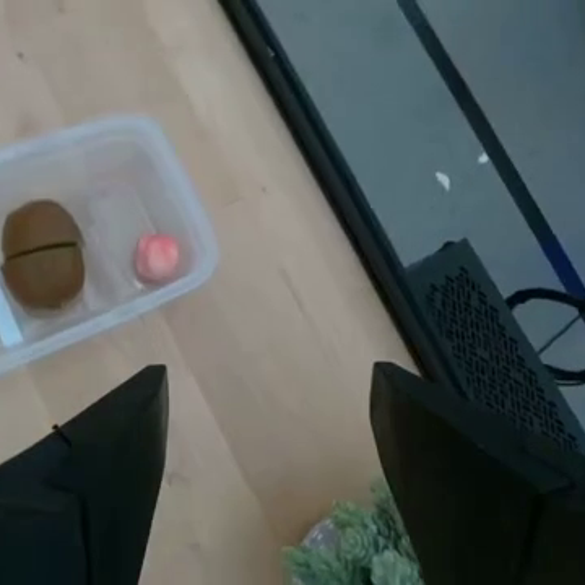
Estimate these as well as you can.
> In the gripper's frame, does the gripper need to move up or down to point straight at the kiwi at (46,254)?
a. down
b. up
a
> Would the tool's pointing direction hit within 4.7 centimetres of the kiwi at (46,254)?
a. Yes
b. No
b
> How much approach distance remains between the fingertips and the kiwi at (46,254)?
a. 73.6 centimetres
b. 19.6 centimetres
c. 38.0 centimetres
b
